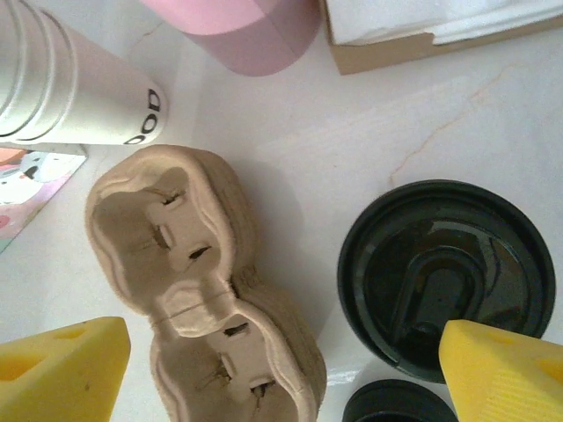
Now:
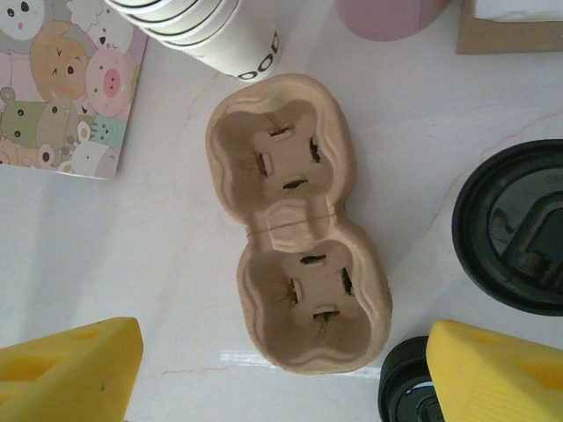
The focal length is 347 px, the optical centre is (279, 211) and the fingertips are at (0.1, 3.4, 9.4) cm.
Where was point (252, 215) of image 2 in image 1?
[153, 302]
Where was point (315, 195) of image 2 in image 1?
[211, 269]
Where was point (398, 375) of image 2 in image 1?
out of view
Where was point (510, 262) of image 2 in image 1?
[394, 340]
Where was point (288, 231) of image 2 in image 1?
[189, 316]
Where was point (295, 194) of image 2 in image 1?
[192, 271]
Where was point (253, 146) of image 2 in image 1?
[149, 219]
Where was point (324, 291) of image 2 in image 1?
[254, 362]
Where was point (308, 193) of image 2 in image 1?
[205, 267]
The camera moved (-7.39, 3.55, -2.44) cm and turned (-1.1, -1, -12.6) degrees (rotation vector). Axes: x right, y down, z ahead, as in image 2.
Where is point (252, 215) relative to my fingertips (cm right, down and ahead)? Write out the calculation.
Same point in image 1: (153, 302)
Lens distortion: small
Without the rotation = (153, 302) rotated by (1.1, 1, 12.6) degrees = (144, 266)
Parallax in x = 144 - 252 = -108 px
Pixels from centre = 144 - 279 = -135 px
Depth = (focal length × move right - pixels from centre × move ahead) / parallax = (347 × (-7.39) - (-135) × (-2.44)) / (-108) = (-2564.33 - 329.4) / (-108) = -2893.73 / (-108) = 26.8 cm
Right of the camera = (x - centre x) × depth / focal length = (252 - 279) × 26.8 / 347 = -2.1 cm
Down from the camera = (y - centre y) × depth / focal length = (215 - 211) × 26.8 / 347 = 0.3 cm
Offset = (right, down, depth) - fingertips = (-2.1, 0.3, 26.8) - (0.1, 3.4, 9.4) = (-2.2, -3.1, 17.4) cm
Would closing now pinch that exact spot? no
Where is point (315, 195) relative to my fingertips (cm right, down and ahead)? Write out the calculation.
Same point in image 1: (211, 269)
Lens distortion: small
Without the rotation = (211, 269) rotated by (1.1, 1, 12.6) degrees = (207, 247)
Parallax in x = 207 - 315 = -108 px
Pixels from centre = 207 - 279 = -72 px
Depth = (focal length × move right - pixels from centre × move ahead) / parallax = (347 × (-7.39) - (-72) × (-2.44)) / (-108) = (-2564.33 - 175.68) / (-108) = -2740.01 / (-108) = 25.4 cm
Right of the camera = (x - centre x) × depth / focal length = (315 - 279) × 25.4 / 347 = 2.6 cm
Down from the camera = (y - centre y) × depth / focal length = (195 - 211) × 25.4 / 347 = -1.2 cm
Offset = (right, down, depth) - fingertips = (2.6, -1.2, 25.4) - (0.1, 3.4, 9.4) = (2.5, -4.6, 16.0) cm
Would closing now pinch that exact spot? no
